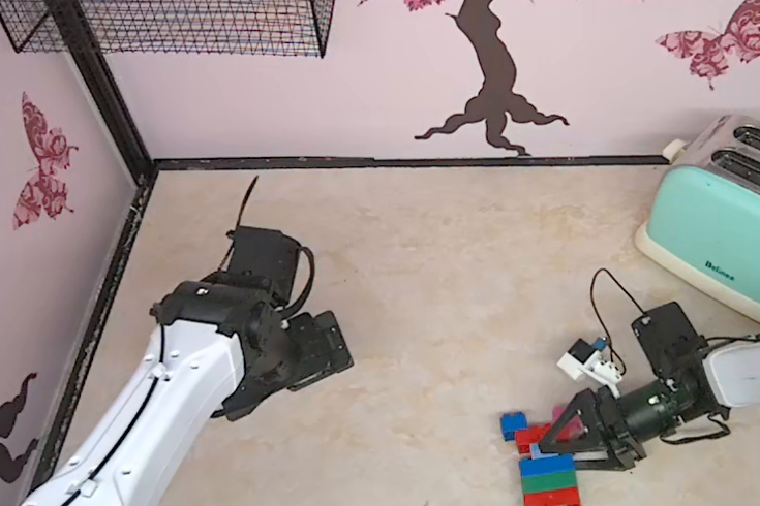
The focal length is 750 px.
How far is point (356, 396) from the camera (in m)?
0.975
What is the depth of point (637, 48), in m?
1.133
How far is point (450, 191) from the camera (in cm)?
121.4
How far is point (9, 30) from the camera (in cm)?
85.4
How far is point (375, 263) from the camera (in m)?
1.108
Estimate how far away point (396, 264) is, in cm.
110.6
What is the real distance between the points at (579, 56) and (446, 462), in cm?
63.1
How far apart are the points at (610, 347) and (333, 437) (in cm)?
36.1
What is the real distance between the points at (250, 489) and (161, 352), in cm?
41.6
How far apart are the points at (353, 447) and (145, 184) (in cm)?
61.6
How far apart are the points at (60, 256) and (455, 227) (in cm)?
55.8
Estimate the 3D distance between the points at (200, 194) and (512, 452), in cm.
64.9
